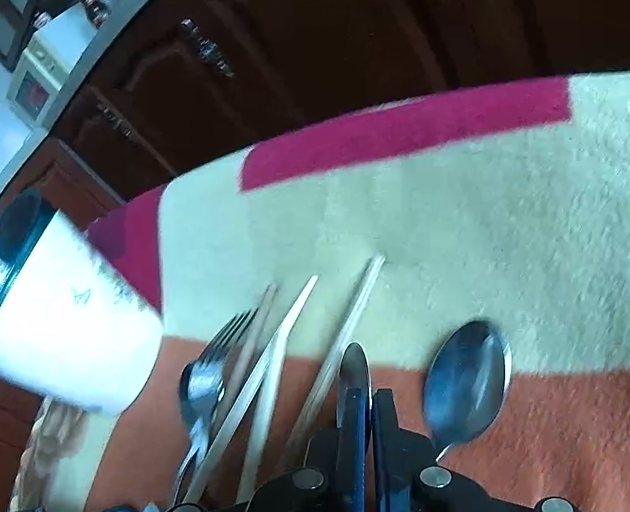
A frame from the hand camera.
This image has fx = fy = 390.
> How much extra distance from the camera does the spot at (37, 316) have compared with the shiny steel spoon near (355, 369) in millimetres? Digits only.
45
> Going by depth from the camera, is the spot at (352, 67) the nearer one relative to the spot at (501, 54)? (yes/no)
No
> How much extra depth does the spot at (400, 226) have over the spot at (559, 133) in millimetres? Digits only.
42
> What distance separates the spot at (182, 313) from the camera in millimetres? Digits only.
245
